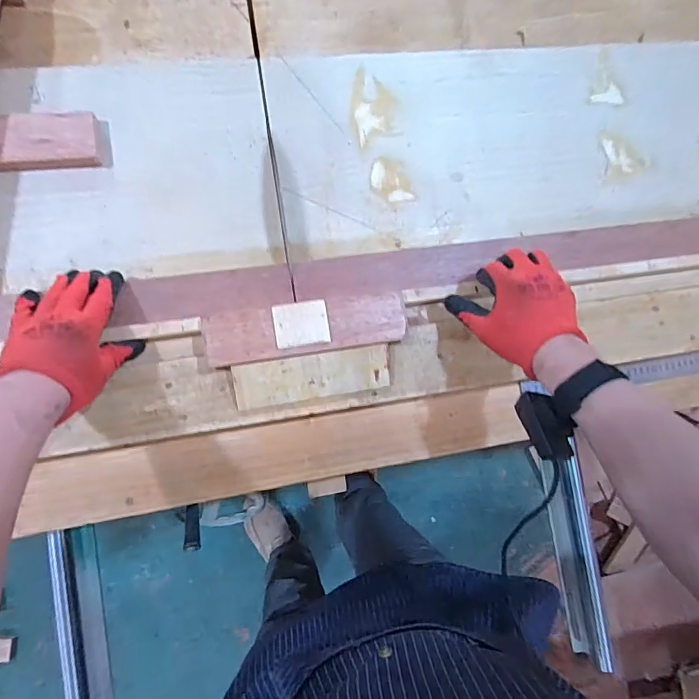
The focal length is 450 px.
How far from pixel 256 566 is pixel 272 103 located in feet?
3.928

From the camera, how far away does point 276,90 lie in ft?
1.903

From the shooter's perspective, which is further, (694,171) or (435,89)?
(694,171)

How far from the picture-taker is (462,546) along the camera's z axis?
4.612 feet

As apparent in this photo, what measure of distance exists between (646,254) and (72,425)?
0.748m

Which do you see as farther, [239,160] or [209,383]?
[239,160]

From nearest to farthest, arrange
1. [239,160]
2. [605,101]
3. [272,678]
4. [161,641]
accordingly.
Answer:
[272,678], [239,160], [605,101], [161,641]

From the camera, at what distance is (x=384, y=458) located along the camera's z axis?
1.887 feet

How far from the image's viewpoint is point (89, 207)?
0.532 metres

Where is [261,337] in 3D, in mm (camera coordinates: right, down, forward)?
(-94, -13, 488)

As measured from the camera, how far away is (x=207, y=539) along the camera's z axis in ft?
4.178

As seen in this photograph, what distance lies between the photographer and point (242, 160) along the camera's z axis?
565 mm

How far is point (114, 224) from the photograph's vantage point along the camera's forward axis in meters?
0.540

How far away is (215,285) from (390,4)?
1.500 feet

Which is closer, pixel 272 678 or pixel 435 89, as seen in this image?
pixel 272 678

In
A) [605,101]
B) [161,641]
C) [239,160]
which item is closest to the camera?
[239,160]

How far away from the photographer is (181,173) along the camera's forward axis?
0.556 meters

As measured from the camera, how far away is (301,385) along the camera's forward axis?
51.1 centimetres

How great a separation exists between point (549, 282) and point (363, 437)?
11.05 inches

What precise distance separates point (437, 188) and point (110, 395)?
470 mm

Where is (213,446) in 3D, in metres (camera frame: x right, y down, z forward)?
(-0.161, 0.114, 0.535)

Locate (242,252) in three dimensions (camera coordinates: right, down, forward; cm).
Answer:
(-13.3, -12.0, 56.0)

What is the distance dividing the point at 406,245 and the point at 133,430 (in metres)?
0.394
